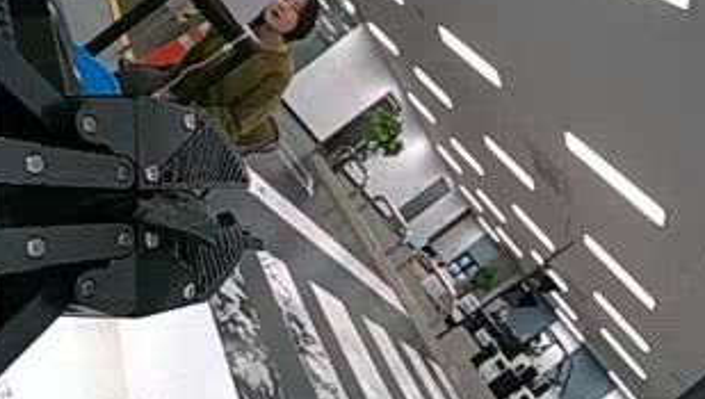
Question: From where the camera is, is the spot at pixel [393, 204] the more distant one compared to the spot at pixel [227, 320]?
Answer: Yes

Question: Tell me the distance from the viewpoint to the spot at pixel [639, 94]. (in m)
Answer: 3.16 metres

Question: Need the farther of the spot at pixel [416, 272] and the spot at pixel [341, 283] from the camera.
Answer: The spot at pixel [416, 272]

